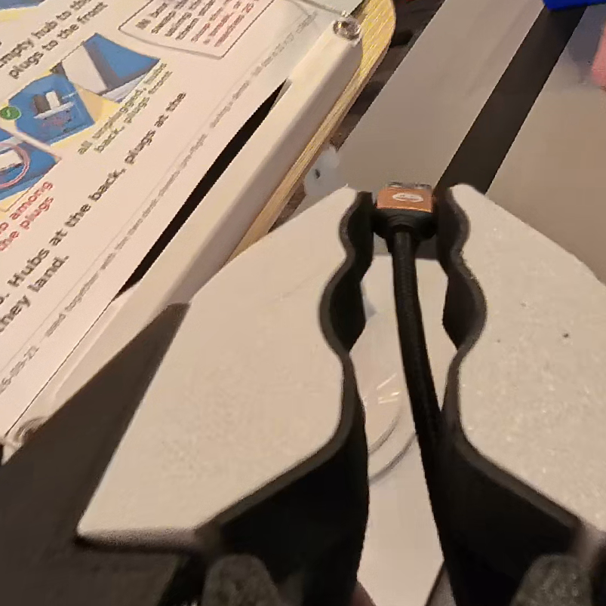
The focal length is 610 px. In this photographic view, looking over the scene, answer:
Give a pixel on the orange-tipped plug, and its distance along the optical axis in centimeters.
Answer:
(405, 199), 12.8 centimeters

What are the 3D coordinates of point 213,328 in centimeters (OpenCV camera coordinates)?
(-1.2, 0.3, 9.3)

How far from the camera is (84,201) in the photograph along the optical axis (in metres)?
0.219

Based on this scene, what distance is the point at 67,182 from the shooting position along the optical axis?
0.223 metres

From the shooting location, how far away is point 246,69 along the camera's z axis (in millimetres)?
234

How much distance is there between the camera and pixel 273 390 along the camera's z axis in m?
0.082

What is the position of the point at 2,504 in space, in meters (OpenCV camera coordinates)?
(-0.031, 0.021, 0.074)

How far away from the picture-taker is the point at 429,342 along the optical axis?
1.147 feet

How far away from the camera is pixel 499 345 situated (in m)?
0.083

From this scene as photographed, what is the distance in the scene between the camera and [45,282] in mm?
205

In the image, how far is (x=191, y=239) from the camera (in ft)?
0.660
